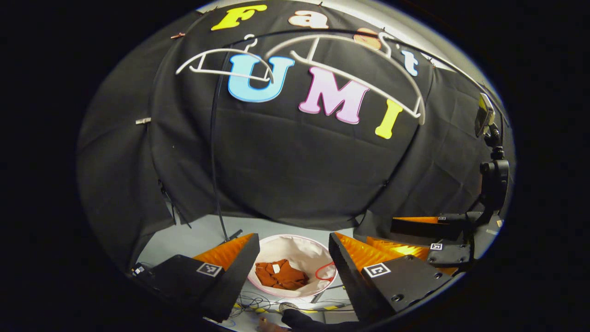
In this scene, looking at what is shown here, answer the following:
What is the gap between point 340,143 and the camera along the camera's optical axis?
793mm

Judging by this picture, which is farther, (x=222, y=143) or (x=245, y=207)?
(x=245, y=207)

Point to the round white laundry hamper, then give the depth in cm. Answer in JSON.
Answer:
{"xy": [302, 248], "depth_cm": 67.7}

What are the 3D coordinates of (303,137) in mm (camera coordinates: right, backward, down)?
(44, -762, -190)

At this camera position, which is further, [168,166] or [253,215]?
[253,215]

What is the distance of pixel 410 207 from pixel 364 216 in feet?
1.588

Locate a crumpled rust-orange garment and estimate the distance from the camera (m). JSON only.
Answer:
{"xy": [281, 275], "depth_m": 0.685}

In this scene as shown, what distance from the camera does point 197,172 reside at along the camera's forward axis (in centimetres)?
86.3

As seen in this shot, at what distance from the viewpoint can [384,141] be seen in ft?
2.605

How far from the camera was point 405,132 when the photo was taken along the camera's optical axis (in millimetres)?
763

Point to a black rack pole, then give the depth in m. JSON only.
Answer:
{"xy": [212, 148], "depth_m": 0.521}

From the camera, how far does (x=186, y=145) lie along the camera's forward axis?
0.723 m

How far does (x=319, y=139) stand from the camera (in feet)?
2.544

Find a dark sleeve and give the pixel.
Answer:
[304,321]

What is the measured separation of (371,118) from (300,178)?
59.7 cm

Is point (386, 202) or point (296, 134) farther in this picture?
point (386, 202)

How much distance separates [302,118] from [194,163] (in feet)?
2.490

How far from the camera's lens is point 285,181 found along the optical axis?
0.926 m

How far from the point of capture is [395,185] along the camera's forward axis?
37.96 inches

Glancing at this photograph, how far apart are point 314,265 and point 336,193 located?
58.0 cm

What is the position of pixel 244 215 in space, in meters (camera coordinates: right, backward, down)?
(-0.438, -1.188, 0.468)
